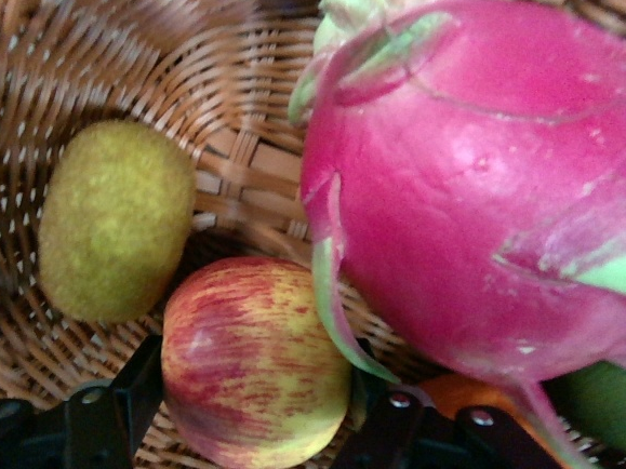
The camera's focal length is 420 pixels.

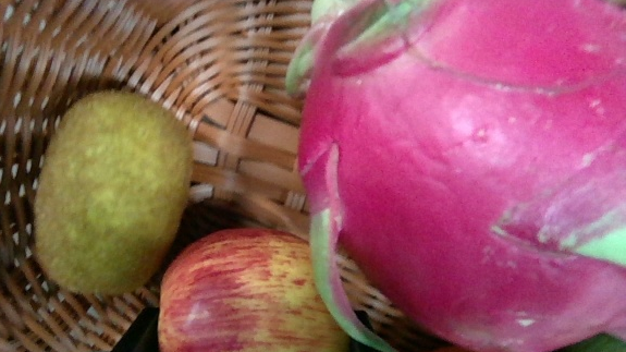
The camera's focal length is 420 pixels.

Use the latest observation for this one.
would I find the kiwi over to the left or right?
left
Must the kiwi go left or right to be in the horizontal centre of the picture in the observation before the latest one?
right
